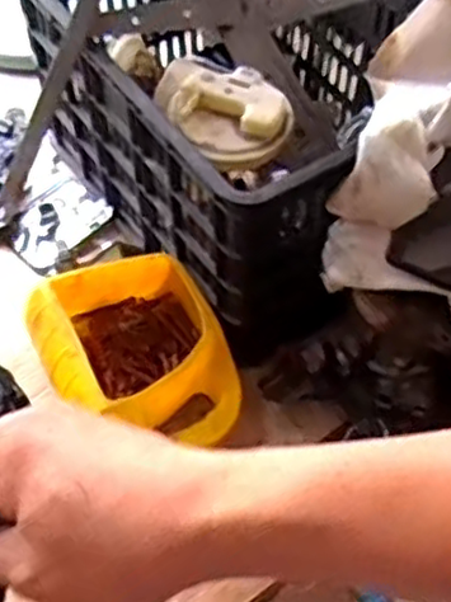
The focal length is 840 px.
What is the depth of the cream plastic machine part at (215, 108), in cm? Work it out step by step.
Opposite edges: (177, 58), (274, 157)
Physical size: about 13.7 cm
Apparent size = sqrt((274 - 177)^2 + (157 - 58)^2) = 139 px
Distance from the camera = focal length * physical size / apparent size = 840 * 13.7 / 139 = 82.8 cm
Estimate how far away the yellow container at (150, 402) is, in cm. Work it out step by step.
Opposite edges: (35, 349), (229, 349)
Physical size: about 20.3 cm
Apparent size = 229 - 35 = 194 px
Distance from the camera = focal length * physical size / apparent size = 840 * 20.3 / 194 = 87.9 cm
